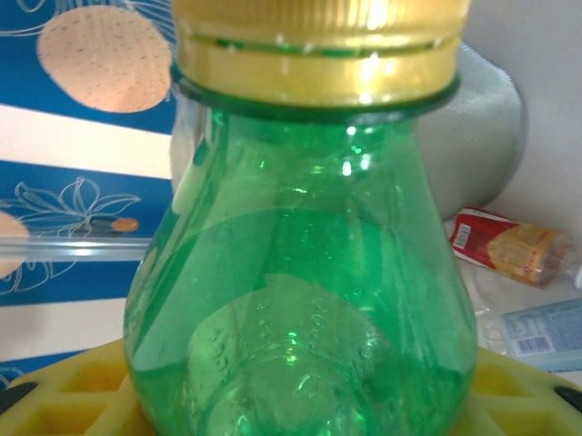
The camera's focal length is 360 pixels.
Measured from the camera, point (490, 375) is 0.07 m away.
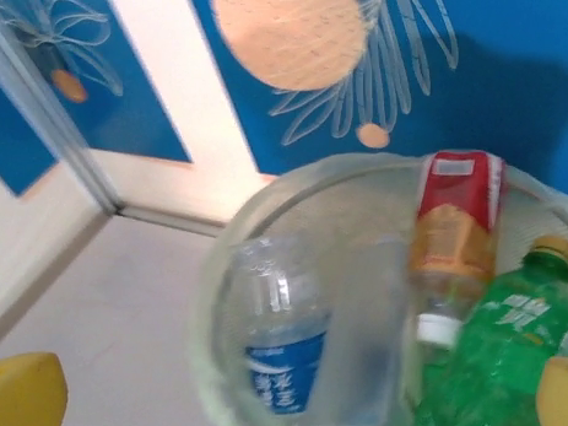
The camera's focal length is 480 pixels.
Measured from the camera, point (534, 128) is 0.44 m away.
